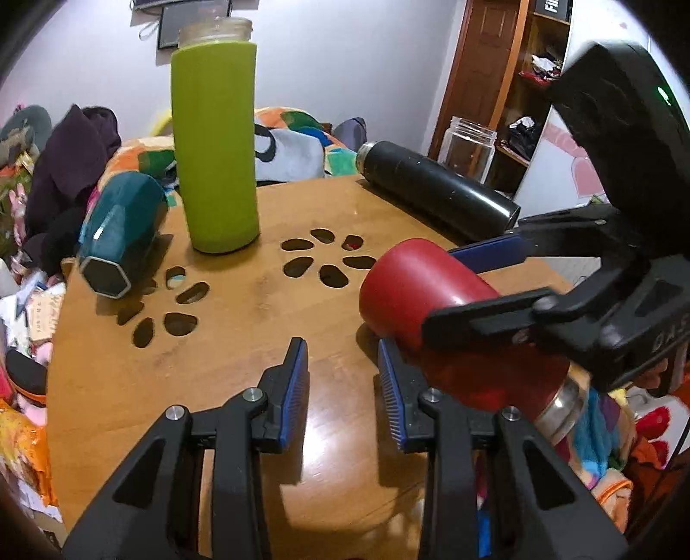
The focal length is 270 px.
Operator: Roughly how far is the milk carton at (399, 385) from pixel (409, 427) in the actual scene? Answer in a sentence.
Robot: There isn't a milk carton in this view.
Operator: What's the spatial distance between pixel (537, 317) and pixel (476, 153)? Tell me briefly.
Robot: Best guess: 10.8 inches.
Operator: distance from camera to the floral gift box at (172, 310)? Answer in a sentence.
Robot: I'd need a view that shows the floral gift box, and this one doesn't.
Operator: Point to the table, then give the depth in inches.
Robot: (242, 353), 5.6 inches
